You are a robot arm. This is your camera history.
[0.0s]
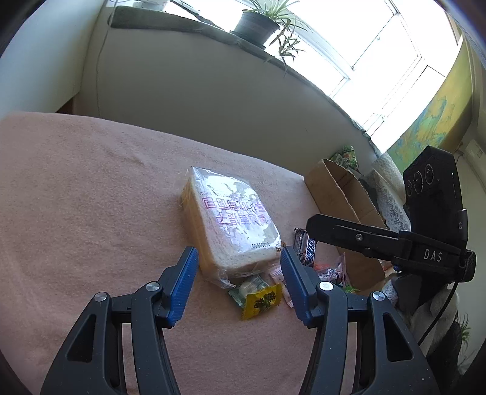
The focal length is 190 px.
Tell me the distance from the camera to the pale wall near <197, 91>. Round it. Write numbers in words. twenty-one inches
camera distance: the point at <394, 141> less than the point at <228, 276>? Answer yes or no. no
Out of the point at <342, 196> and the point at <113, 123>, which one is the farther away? the point at <342, 196>
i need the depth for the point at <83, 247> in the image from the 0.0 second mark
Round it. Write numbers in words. four inches
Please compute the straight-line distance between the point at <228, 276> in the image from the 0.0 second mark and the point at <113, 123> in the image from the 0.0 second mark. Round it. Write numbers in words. ten inches
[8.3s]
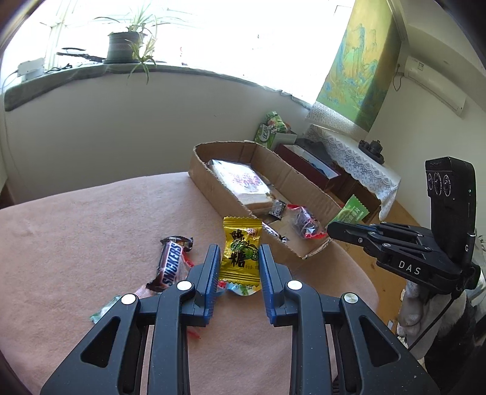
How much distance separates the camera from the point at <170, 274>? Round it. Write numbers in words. seven inches
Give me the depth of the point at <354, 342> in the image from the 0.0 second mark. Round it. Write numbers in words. seven inches
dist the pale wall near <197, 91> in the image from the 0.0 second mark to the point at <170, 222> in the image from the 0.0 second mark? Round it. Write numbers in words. twenty-one inches
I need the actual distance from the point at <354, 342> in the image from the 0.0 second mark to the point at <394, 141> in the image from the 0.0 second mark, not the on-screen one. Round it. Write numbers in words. forty-seven inches
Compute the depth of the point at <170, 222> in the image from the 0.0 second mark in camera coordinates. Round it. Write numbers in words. seven inches
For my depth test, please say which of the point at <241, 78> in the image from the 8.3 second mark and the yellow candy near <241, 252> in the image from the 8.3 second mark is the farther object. the point at <241, 78> in the image from the 8.3 second mark
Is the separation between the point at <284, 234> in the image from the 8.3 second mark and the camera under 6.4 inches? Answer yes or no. no
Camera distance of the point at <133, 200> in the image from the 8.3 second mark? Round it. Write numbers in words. ten inches
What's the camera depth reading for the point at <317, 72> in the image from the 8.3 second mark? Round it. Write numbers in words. thirty-four inches
